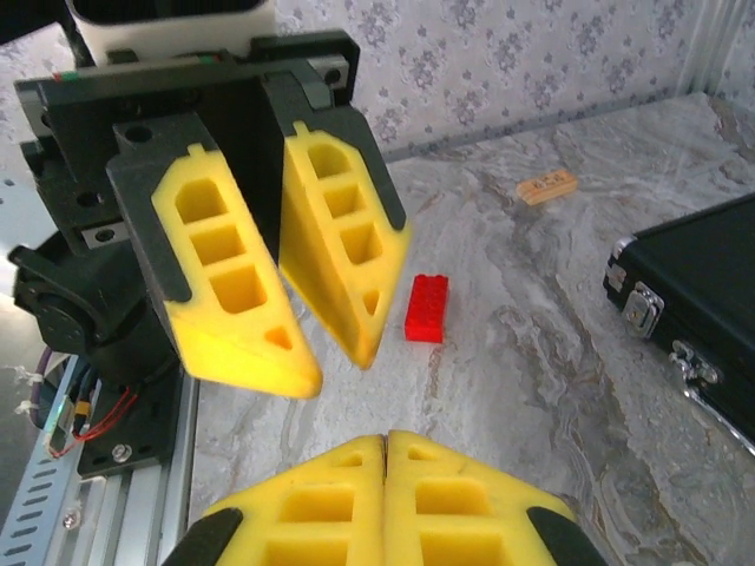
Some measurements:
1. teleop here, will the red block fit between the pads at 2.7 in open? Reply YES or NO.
YES.
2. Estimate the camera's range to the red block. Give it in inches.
15.2
